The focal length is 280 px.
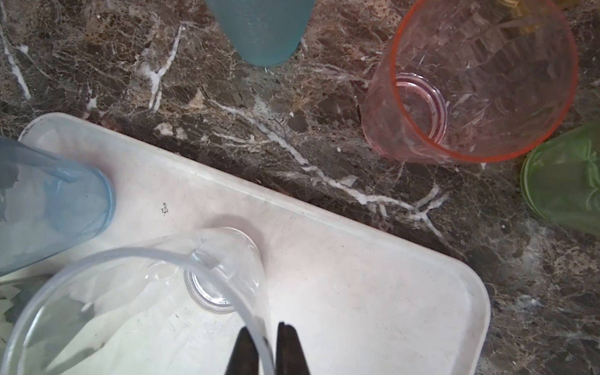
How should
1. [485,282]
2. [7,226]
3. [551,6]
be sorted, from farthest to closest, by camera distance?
[485,282] → [551,6] → [7,226]

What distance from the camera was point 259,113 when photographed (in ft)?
0.733

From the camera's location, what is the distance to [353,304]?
8.73 inches

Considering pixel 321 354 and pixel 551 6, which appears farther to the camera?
pixel 321 354

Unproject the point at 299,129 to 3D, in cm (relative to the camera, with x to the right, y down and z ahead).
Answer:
(-0.2, -4.4, 22.6)

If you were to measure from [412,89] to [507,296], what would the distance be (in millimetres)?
165

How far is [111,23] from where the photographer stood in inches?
8.49

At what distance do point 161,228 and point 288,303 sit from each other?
11.6 cm

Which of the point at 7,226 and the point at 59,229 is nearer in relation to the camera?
the point at 7,226

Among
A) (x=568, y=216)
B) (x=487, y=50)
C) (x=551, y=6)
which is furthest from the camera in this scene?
(x=568, y=216)

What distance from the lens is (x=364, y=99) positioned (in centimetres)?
21.6

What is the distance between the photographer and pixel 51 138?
205 mm

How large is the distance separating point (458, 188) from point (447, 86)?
0.243 ft

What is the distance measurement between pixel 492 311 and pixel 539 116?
14.8 cm

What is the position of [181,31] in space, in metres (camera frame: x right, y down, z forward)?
(-0.101, -0.123, 0.220)

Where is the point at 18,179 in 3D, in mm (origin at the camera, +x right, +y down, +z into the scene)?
(-143, -4, 122)

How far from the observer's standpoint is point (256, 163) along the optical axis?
0.222 meters

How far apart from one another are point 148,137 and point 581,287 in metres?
0.353

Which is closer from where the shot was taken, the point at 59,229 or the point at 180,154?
the point at 59,229

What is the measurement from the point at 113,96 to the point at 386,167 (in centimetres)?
23.3

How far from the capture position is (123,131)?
0.215 m

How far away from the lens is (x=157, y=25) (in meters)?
0.218

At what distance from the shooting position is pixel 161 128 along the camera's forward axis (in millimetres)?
217
